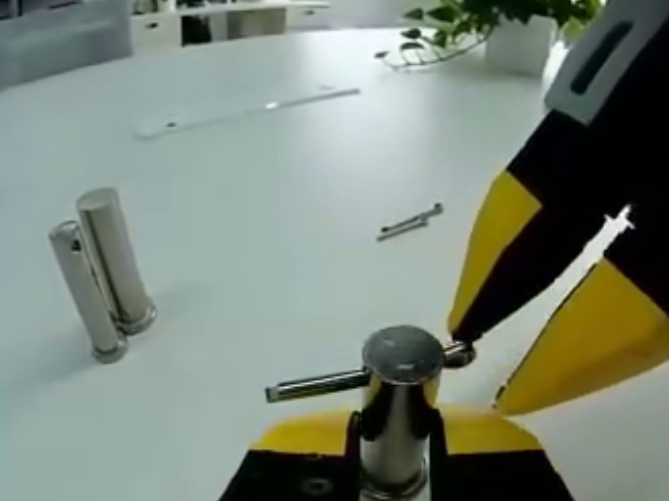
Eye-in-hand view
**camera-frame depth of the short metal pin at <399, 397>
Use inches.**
3.9

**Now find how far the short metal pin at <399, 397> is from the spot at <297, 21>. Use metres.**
3.397

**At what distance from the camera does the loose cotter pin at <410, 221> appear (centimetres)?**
26.9

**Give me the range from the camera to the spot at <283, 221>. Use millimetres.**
271

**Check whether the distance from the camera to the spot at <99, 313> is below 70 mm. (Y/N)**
N

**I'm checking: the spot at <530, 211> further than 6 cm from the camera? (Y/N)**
Y

